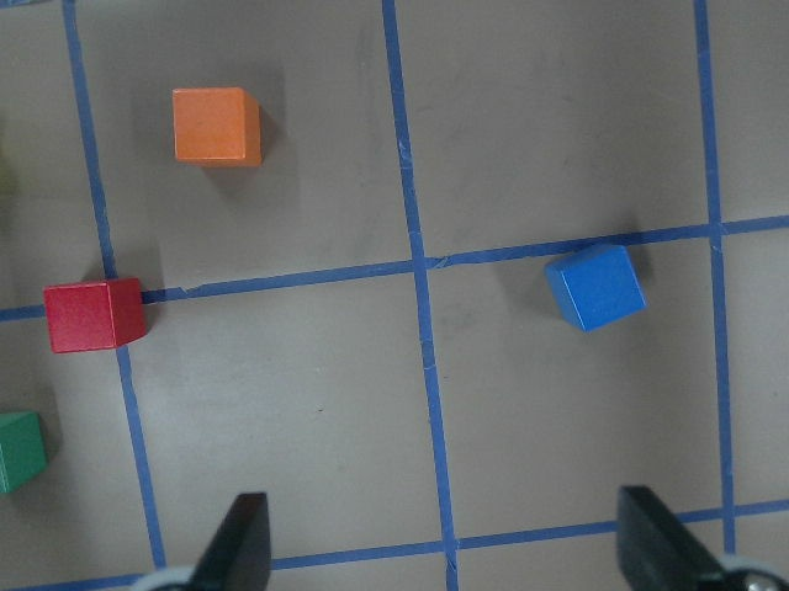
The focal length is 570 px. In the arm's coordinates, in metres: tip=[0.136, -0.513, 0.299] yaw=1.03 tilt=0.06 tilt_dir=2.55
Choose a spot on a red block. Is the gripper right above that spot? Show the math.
Red block: pixel (94, 314)
Where the gripper would land: (412, 346)
Error right in the image ≈ -0.227 m
Error up in the image ≈ 0.035 m
Image right, in the arm's axes = (cos(yaw), sin(yaw)) = (cos(1.03), sin(1.03)) = (0.515, 0.857)
Image up, in the arm's axes = (-sin(yaw), cos(yaw)) = (-0.857, 0.515)
Move = error right × image right + error up × image up = -0.227 × (0.515, 0.857) + 0.035 × (-0.857, 0.515) = (-0.147, -0.177) m
Goal = tip + move = (0.136, -0.513) + (-0.147, -0.177) = (-0.011, -0.690) m
Distance to move = √((-0.147)² + (-0.177)²) = 0.230 m
Lined up (within 0.02 m)? 0.230 ≥ 0.02, so no
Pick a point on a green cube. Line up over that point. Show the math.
Green cube: pixel (22, 458)
Where the gripper would land: (412, 346)
Error right in the image ≈ -0.305 m
Error up in the image ≈ -0.078 m
Image right, in the arm's axes = (cos(yaw), sin(yaw)) = (cos(1.03), sin(1.03)) = (0.515, 0.857)
Image up, in the arm's axes = (-sin(yaw), cos(yaw)) = (-0.857, 0.515)
Move = error right × image right + error up × image up = -0.305 × (0.515, 0.857) + (-0.078) × (-0.857, 0.515) = (-0.090, -0.302) m
Goal = tip + move = (0.136, -0.513) + (-0.090, -0.302) = (0.046, -0.815) m
Distance to move = √((-0.090)² + (-0.302)²) = 0.315 m
Lined up already (within 0.02 m)? 0.315 ≥ 0.02, so no
